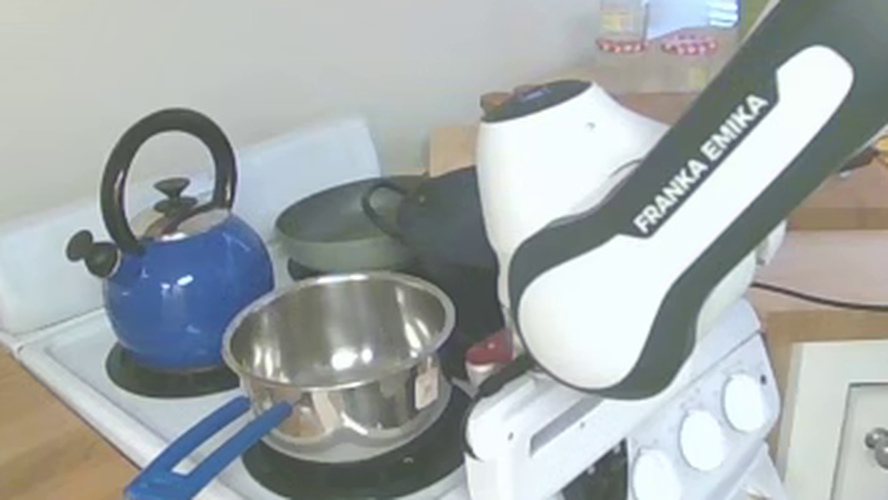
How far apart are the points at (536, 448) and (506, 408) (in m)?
0.037
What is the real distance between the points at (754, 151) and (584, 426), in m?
0.292
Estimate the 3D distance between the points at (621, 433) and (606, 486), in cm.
4.4
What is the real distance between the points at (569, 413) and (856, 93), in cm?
32.0
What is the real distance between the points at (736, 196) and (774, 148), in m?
0.026
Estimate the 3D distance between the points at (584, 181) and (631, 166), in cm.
3.2
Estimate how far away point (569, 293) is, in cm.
46.7
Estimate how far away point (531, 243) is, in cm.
49.0
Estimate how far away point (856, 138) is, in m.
0.382
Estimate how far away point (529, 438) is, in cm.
61.4
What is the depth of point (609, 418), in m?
0.656
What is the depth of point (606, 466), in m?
0.675
